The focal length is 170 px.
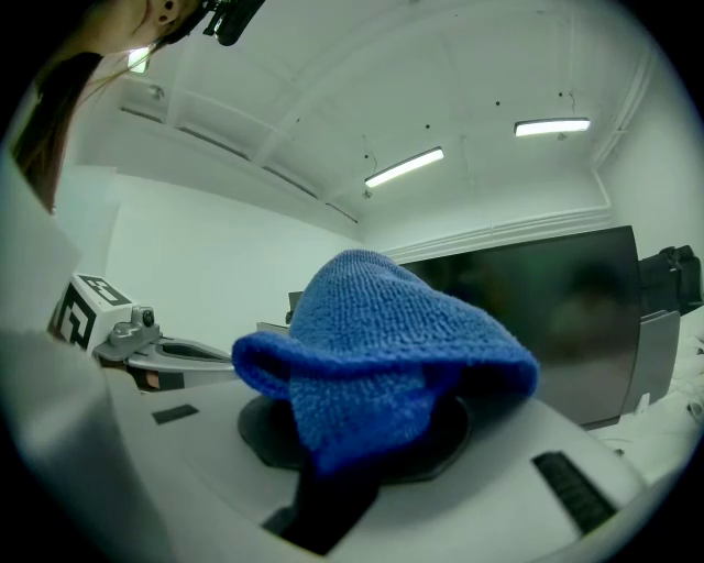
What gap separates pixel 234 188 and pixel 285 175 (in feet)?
3.366

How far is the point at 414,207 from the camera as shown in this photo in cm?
327.6

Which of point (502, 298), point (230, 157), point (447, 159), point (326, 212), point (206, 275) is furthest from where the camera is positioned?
point (326, 212)

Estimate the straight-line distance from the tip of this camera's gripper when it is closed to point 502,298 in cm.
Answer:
26.2

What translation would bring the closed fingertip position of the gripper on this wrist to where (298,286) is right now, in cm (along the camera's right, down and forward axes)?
(-85.8, 4.6, 228.8)

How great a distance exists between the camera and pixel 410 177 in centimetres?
276.7

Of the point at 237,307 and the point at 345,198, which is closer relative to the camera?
the point at 237,307

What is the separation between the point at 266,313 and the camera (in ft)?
6.319

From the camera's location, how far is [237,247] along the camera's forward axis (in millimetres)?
1760

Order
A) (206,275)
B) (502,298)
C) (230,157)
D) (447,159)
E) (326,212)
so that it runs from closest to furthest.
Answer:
1. (502,298)
2. (206,275)
3. (230,157)
4. (447,159)
5. (326,212)

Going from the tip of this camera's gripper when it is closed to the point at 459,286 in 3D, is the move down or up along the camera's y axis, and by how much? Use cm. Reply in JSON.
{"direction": "up", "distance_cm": 4.2}

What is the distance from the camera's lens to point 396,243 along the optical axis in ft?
11.674

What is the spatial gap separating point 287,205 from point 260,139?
1158mm

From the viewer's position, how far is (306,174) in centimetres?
276.5

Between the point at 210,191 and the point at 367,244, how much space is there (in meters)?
3.239

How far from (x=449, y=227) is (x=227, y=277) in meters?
3.604

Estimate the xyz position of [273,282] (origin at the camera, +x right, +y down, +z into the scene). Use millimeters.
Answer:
(-1115, 30, 2086)

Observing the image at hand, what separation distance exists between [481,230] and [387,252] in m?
1.824

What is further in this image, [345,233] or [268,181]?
[345,233]

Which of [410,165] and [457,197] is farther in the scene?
[457,197]

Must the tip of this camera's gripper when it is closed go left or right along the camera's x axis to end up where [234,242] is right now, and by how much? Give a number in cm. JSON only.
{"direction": "left", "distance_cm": 148.7}

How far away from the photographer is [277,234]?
228.1 cm

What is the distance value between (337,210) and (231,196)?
2.283 meters

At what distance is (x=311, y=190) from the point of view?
3.089 metres

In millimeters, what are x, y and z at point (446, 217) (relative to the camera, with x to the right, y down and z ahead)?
(1725, -1215, 2895)

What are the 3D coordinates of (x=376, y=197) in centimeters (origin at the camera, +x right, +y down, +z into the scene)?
(43.3, -180.4, 341.1)

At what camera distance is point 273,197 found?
240.7 centimetres
